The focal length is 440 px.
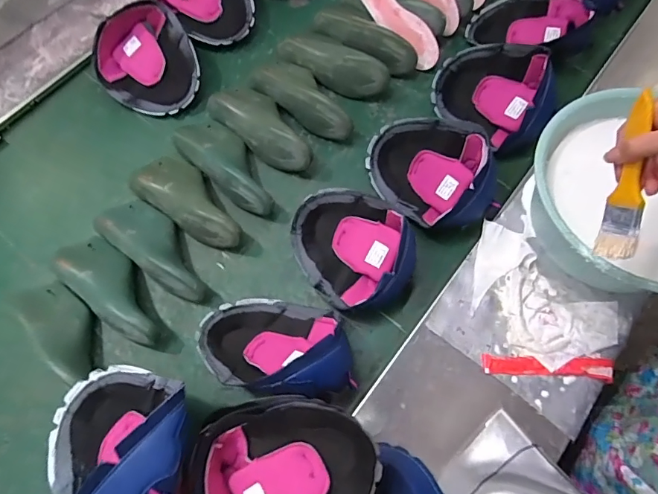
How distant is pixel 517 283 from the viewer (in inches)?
25.84

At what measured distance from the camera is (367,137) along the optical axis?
0.80 metres

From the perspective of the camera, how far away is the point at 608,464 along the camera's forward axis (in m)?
0.58

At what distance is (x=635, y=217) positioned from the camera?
0.42m

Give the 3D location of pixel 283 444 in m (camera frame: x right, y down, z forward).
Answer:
(-0.053, 0.229, 0.507)

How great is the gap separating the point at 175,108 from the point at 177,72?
0.06m

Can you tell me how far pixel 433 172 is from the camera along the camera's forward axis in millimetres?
711

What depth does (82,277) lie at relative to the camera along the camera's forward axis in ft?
2.13

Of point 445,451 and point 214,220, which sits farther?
point 214,220

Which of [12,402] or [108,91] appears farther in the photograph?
[108,91]

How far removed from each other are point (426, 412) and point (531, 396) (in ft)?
0.47

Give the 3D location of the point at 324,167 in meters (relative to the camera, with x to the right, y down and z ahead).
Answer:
(-0.008, -0.140, 0.767)

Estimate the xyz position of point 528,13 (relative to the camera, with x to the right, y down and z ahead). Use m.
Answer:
(0.391, -0.457, 0.856)

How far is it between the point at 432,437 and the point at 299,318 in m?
0.25

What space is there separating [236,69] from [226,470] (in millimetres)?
681

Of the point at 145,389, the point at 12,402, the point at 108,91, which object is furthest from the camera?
the point at 108,91

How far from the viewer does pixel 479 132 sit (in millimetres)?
665

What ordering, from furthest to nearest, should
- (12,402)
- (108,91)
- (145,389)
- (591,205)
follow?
(108,91)
(591,205)
(12,402)
(145,389)

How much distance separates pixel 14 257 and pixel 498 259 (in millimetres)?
765

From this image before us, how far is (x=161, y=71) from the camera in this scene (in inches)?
31.13

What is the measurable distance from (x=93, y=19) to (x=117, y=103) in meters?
0.20

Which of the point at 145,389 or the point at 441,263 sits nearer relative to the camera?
the point at 145,389

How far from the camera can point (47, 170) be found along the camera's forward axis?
0.77 metres
